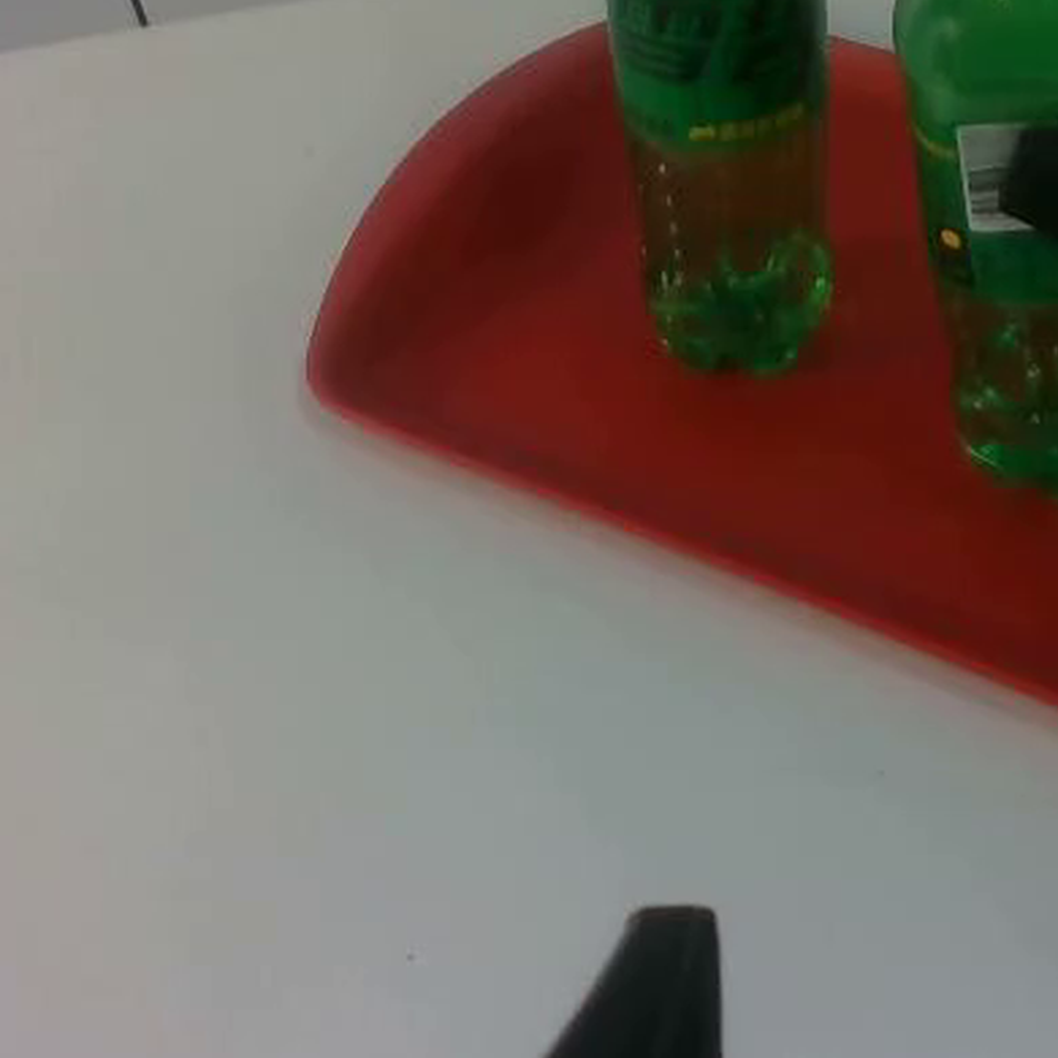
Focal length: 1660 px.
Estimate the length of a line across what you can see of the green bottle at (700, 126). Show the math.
Physical size ≈ 5.8 cm
Edge pixels: (627, 128), (822, 124)
Apparent size = √((822 - 627)² + (128 - 124)²) = 195 px
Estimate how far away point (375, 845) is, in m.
0.45
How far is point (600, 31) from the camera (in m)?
0.65
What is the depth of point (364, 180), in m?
0.63
